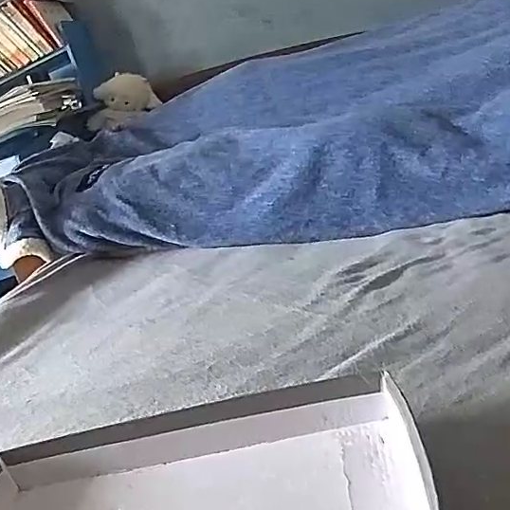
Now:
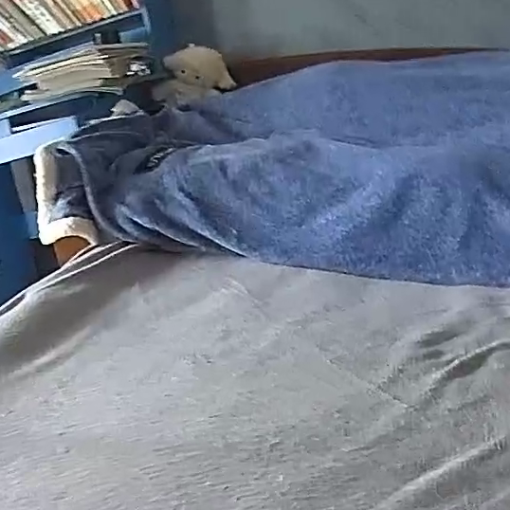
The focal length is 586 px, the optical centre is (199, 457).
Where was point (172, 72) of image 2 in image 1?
[102, 102]
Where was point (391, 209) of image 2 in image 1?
[308, 176]
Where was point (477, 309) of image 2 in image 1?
[396, 243]
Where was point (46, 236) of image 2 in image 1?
[5, 263]
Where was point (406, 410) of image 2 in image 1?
[327, 319]
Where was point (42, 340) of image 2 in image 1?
[7, 340]
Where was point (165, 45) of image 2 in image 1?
[92, 77]
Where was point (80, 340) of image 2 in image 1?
[41, 335]
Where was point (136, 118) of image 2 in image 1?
[74, 145]
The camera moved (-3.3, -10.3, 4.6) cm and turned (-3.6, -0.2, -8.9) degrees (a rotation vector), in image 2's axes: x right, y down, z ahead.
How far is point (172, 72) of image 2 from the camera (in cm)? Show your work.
Same point in image 1: (102, 102)
Lens distortion: too large to triangulate
Depth ≈ 137.5 cm
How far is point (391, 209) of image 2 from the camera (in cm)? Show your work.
Same point in image 1: (308, 176)
Lens distortion: too large to triangulate
Depth ≈ 77.3 cm
